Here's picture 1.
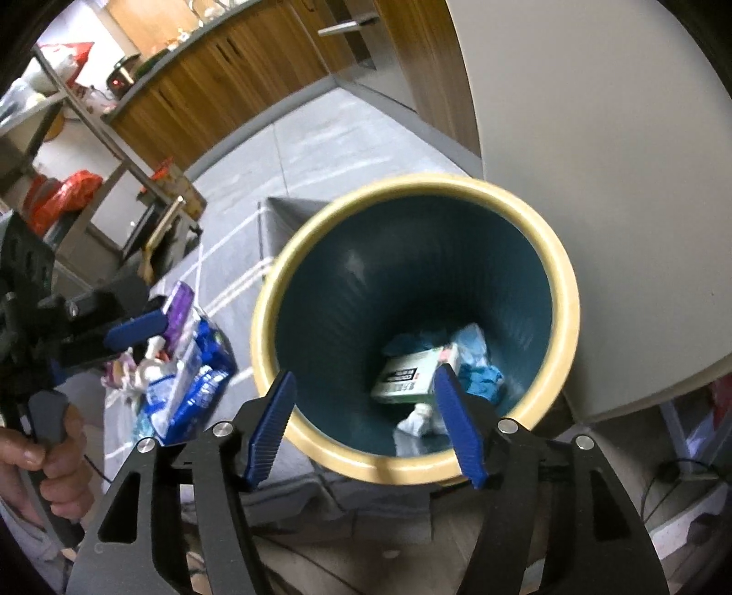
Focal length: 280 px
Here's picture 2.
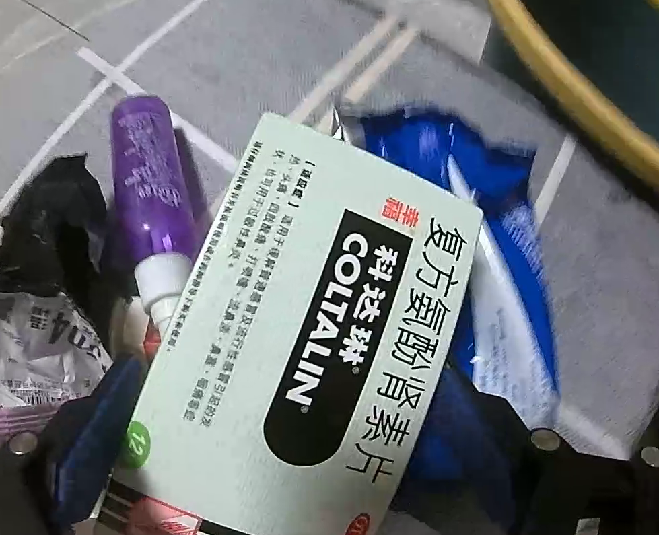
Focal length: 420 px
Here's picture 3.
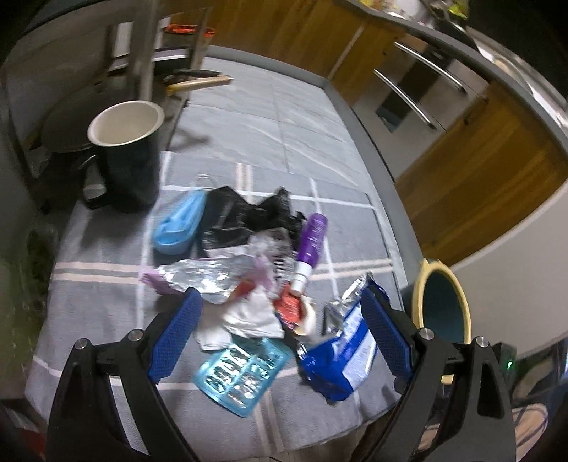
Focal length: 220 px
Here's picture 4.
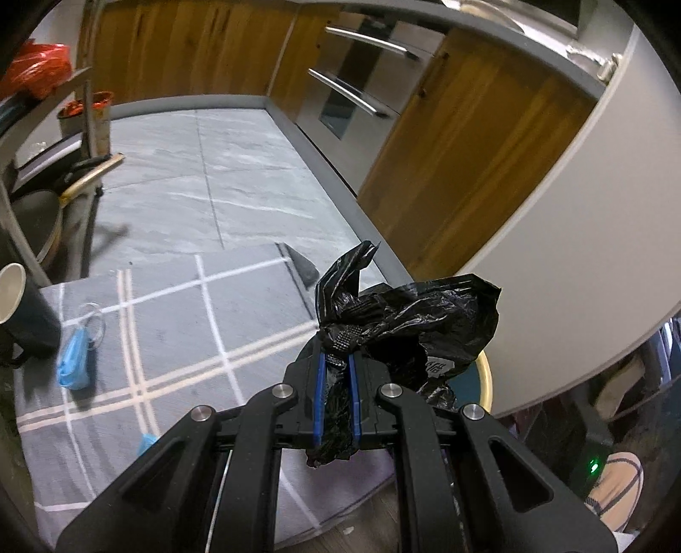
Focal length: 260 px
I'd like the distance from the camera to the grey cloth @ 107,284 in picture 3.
Relative to the camera, the grey cloth @ 107,284 in picture 3 sits at a depth of 17.7 cm.
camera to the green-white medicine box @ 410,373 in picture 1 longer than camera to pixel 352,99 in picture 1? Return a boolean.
false
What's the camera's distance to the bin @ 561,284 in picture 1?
The camera sees the bin @ 561,284 in picture 1 at a depth of 15.5 cm.
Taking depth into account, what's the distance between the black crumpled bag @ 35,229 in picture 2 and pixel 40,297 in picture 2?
In the real scene, the black crumpled bag @ 35,229 in picture 2 and pixel 40,297 in picture 2 are separated by 2.6 cm, point to point.
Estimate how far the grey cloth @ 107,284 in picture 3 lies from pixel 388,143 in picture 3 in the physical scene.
The distance of pixel 388,143 in picture 3 from the grey cloth @ 107,284 in picture 3 is about 105.2 cm.
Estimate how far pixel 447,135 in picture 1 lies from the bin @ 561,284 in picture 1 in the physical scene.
Going straight from the bin @ 561,284 in picture 1 to pixel 447,135 in picture 1 covers 52.3 cm.
